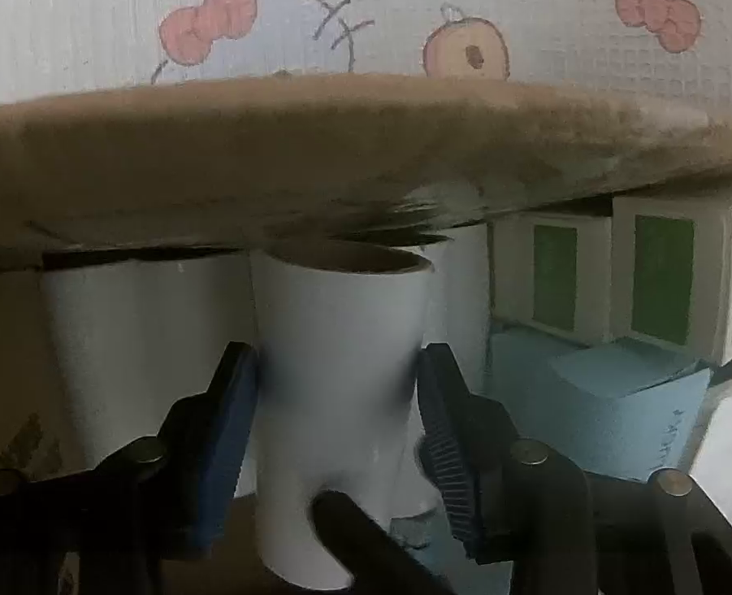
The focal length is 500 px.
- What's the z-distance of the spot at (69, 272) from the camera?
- 154 mm
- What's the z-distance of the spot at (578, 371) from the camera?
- 153 mm
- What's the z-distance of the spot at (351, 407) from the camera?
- 116 mm
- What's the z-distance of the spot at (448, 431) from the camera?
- 94 mm
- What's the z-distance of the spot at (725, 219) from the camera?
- 114 mm
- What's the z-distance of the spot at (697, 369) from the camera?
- 139 mm
